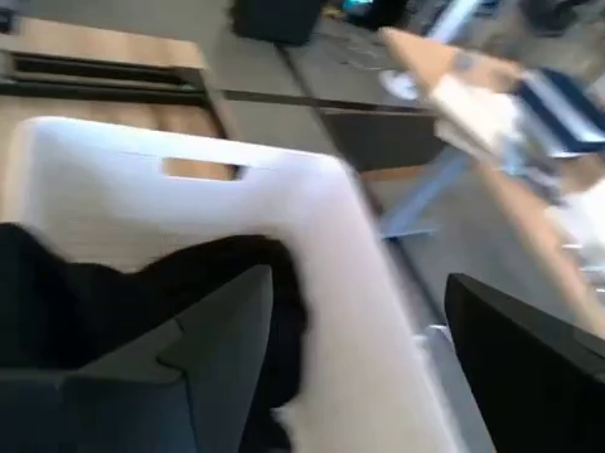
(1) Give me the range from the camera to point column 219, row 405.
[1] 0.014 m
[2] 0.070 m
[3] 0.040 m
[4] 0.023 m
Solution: [2] 0.070 m
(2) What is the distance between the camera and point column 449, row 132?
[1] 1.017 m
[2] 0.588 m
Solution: [1] 1.017 m
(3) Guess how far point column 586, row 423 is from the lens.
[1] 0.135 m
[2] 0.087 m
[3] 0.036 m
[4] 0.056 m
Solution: [4] 0.056 m
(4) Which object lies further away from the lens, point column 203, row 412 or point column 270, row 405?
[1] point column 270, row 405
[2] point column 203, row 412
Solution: [1] point column 270, row 405
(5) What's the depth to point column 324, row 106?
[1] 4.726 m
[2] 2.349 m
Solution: [2] 2.349 m
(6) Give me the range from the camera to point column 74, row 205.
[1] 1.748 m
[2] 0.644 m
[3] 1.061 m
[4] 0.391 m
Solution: [4] 0.391 m
